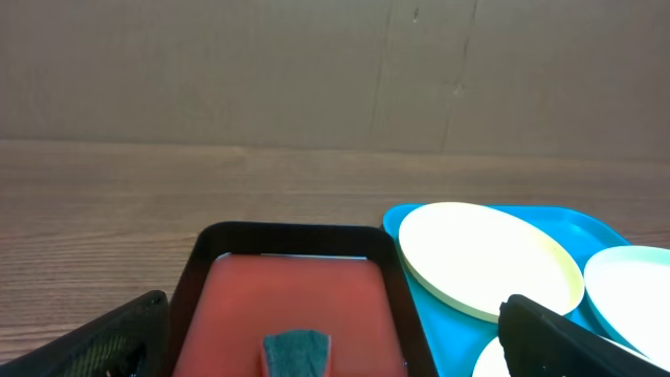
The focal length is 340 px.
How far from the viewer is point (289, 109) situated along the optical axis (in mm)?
558

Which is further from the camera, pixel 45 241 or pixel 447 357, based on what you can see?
pixel 45 241

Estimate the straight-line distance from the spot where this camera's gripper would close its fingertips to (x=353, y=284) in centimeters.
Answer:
24.3

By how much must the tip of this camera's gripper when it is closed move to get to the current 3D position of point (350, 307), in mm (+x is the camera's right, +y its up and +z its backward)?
(13, -72, -211)

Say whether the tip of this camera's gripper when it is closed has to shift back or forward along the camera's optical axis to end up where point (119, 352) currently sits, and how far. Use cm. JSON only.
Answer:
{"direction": "back", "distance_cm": 2.2}

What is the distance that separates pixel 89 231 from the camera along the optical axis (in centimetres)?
36.8

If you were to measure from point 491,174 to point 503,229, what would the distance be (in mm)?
176

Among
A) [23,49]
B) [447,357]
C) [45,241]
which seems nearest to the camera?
[447,357]

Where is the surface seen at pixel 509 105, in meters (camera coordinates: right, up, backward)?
(0.301, 0.147, -0.588)

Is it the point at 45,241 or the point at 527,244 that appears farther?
the point at 527,244

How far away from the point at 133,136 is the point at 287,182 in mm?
281

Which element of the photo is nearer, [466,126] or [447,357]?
[447,357]

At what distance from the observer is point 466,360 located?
0.27 meters

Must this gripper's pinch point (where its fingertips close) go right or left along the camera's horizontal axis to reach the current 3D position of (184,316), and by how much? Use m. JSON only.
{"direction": "left", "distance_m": 0.119}

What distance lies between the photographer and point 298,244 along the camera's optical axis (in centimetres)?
35.1

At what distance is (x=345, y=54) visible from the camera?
525 mm

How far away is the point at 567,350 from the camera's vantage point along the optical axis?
0.07m

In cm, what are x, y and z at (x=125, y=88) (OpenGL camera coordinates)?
(-32.5, 15.6, -51.9)

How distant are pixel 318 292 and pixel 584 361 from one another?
10.58 inches

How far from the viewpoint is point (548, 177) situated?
22.92 inches

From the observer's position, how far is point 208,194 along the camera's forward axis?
1.489 feet

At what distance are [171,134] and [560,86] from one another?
667mm

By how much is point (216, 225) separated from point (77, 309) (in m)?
0.13

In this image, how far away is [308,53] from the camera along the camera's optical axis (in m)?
0.52

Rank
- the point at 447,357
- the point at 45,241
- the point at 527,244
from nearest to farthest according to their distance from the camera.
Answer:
the point at 447,357 < the point at 45,241 < the point at 527,244

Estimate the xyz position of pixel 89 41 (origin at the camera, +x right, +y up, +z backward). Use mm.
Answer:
(-355, 214, -484)

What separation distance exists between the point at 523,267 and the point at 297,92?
40.2 centimetres
